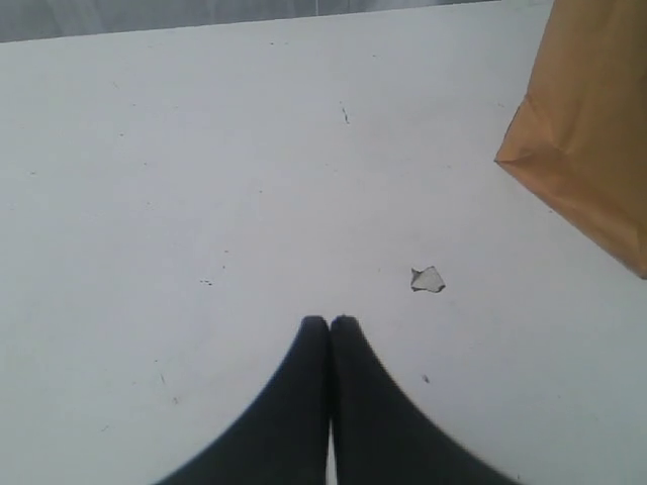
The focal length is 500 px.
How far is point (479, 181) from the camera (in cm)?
38.7
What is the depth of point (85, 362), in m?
0.275
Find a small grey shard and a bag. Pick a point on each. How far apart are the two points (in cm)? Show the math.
Small grey shard: pixel (428, 280), depth ≈ 30.9 cm
Bag: pixel (573, 147), depth ≈ 31.9 cm
Difference across the image ≈ 12.6 cm
Depth difference = 31.9 − 30.9 = 1.0 cm
Total distance = √(difference across the image² + depth difference²) = √(12.6² + 1.0²) = 12.6 cm
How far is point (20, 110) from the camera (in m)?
0.503
